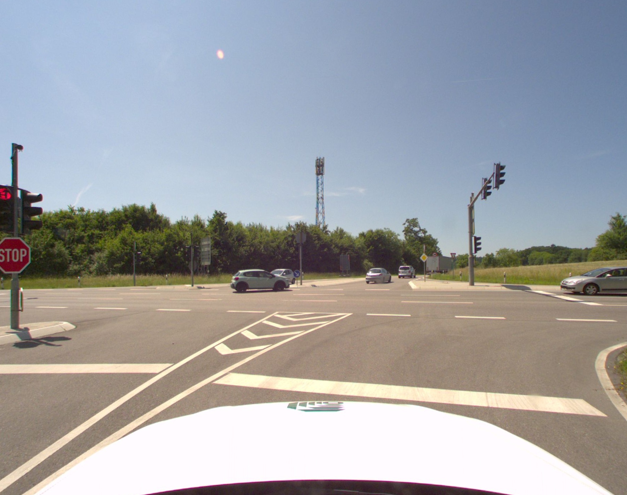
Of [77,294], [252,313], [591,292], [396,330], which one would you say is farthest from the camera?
[77,294]

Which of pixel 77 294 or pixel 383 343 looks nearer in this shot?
pixel 383 343

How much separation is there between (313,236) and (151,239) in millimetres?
26848

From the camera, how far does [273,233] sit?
6236 centimetres

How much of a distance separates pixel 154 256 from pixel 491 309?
154 ft

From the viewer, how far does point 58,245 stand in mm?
46607

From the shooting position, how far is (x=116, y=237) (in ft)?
171

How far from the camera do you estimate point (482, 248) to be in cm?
2364

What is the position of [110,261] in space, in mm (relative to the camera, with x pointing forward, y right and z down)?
(47685, -28342, 2015)

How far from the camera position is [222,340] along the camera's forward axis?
7527 mm

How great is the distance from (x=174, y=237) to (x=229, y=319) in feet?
150

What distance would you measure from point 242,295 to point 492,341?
15480mm

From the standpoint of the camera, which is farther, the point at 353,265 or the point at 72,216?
the point at 353,265

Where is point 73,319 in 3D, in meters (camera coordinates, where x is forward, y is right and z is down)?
(11.24, -8.00, 2.38)

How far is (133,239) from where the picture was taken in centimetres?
4908

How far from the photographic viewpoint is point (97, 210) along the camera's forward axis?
185ft

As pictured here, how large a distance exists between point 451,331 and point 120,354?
7.41 meters

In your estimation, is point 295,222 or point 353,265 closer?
point 295,222

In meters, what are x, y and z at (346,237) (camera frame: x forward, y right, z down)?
(76.12, 7.26, -1.98)

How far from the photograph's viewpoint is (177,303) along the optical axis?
16252mm

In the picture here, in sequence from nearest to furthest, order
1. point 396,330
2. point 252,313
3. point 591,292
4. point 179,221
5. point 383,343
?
point 383,343 → point 396,330 → point 252,313 → point 591,292 → point 179,221

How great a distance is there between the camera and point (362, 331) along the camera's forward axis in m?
8.52

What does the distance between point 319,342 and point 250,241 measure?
5223 centimetres
